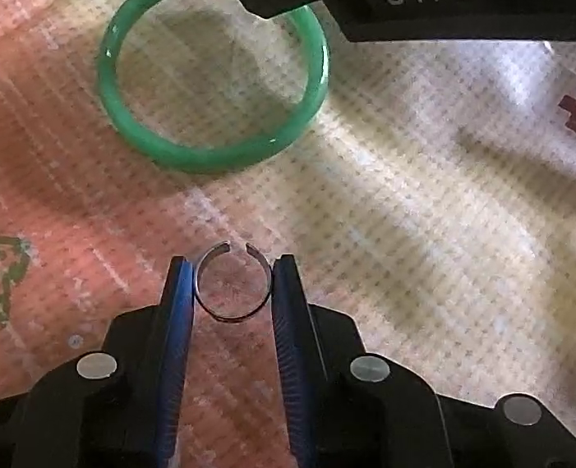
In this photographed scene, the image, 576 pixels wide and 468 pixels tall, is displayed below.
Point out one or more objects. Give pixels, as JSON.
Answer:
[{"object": "green bangle", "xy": [215, 70]}, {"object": "small open silver ring", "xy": [233, 285]}]

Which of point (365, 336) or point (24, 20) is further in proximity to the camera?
point (24, 20)

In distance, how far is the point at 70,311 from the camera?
0.124m

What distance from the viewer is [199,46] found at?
155mm

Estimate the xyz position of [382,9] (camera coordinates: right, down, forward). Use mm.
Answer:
(18, -41, 86)

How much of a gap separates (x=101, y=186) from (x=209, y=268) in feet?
0.130

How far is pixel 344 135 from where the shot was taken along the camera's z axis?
5.87 inches

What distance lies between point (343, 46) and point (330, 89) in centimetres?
1.9

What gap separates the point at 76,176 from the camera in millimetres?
137

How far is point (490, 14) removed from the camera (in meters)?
0.068

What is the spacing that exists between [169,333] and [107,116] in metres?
0.086

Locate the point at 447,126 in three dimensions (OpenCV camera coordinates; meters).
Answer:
(0.052, -0.033, 0.154)

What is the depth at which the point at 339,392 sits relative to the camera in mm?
77

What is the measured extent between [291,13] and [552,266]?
115mm

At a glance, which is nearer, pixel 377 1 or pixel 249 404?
pixel 377 1

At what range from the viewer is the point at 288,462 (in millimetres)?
116

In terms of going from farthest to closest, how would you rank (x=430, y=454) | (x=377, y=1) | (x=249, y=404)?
(x=249, y=404)
(x=377, y=1)
(x=430, y=454)

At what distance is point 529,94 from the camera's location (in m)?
0.160
